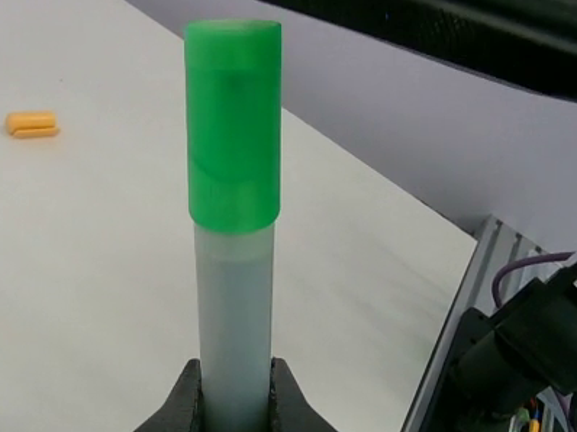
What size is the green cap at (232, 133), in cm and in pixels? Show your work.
True size ≈ 3.1 cm
Opposite edges: (232, 21), (232, 232)
Apparent size = 232 − 21 = 211 px
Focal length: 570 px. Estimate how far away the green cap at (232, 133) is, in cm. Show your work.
Distance = focal length × true size / apparent size = 570 × 3.1 / 211 = 8.4 cm
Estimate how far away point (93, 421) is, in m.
0.367
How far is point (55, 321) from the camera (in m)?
0.402
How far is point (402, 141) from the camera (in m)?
0.731
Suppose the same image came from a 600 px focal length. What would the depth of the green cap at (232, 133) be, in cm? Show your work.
Distance = focal length × true size / apparent size = 600 × 3.1 / 211 = 8.8 cm
